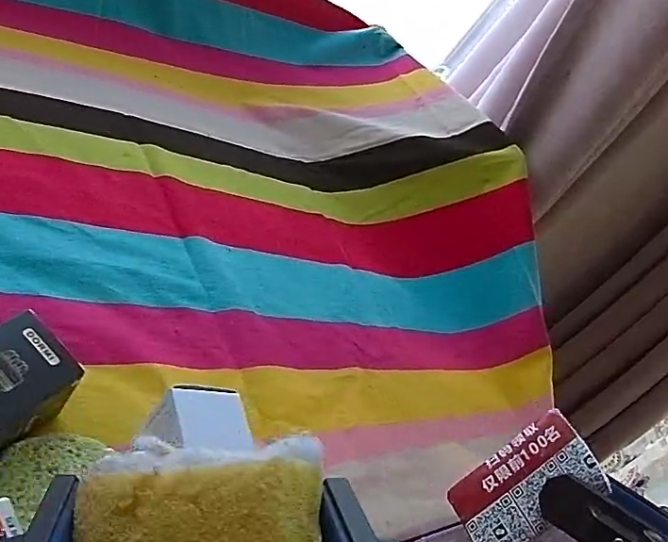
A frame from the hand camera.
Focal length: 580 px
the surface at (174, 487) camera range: 0.094 m
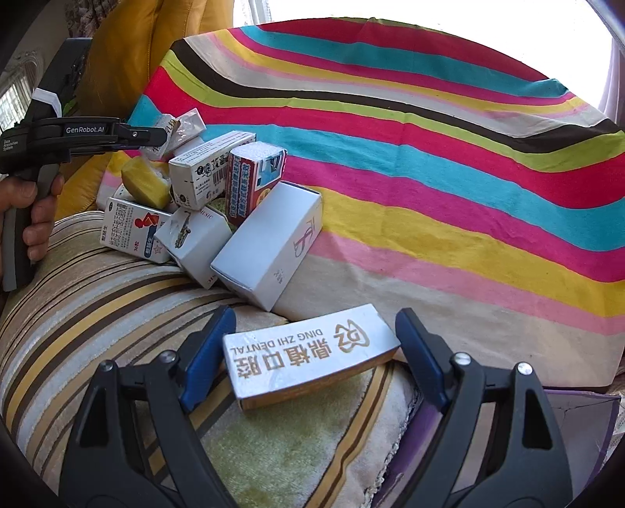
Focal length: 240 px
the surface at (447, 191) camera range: 0.216 m
